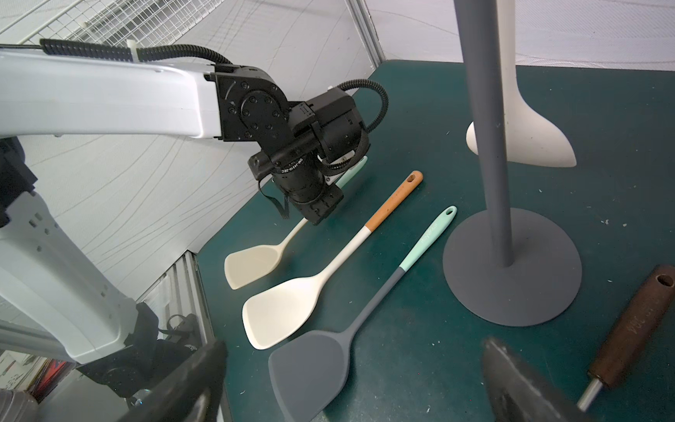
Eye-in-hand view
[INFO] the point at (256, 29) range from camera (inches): 23.1
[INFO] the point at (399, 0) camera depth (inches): 23.9
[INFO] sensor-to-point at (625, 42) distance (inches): 14.2
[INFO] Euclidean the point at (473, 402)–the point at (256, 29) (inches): 28.4
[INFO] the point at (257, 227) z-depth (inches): 23.6
